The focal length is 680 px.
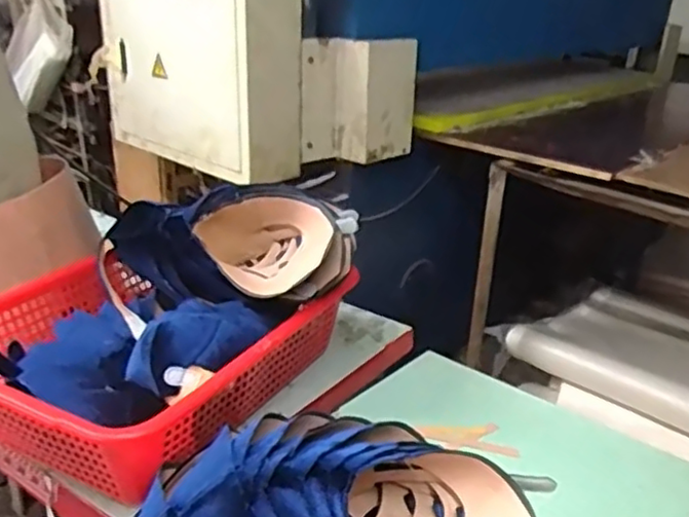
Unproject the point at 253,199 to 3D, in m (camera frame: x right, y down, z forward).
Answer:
(-0.111, -0.072, 0.867)

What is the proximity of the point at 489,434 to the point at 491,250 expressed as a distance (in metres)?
0.759

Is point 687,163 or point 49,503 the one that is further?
point 687,163

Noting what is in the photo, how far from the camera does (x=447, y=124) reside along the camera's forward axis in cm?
153.8

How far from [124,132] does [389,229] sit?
0.632 m

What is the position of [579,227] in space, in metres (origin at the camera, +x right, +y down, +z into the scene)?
(0.704, -0.091, 1.981)

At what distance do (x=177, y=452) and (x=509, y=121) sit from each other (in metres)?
1.249

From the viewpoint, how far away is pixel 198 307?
764 millimetres

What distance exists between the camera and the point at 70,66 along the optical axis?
2.415 m

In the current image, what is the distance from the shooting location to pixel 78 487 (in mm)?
691

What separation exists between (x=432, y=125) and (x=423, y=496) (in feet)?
3.392

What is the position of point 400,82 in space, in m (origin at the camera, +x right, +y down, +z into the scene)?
(0.122, -0.366, 1.438)

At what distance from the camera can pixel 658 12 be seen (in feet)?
7.876

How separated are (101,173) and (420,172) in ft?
4.925

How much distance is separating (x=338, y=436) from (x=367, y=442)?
1.12 inches

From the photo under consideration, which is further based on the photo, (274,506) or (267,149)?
(267,149)

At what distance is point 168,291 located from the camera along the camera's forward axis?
2.694 ft

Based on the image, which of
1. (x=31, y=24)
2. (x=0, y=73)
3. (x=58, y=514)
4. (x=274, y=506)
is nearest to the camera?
(x=274, y=506)

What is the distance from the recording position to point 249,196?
0.862m

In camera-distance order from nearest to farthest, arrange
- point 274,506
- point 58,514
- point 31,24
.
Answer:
point 274,506, point 58,514, point 31,24

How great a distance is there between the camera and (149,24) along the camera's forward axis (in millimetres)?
1389

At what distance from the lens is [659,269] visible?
217.4 cm

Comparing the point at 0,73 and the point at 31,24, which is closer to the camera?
the point at 0,73
